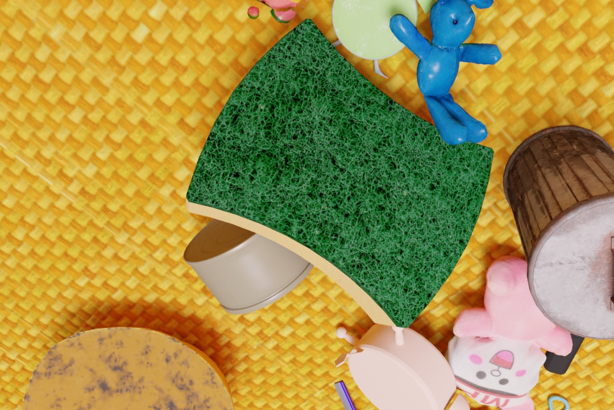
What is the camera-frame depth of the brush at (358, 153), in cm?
49.6
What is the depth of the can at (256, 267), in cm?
56.9
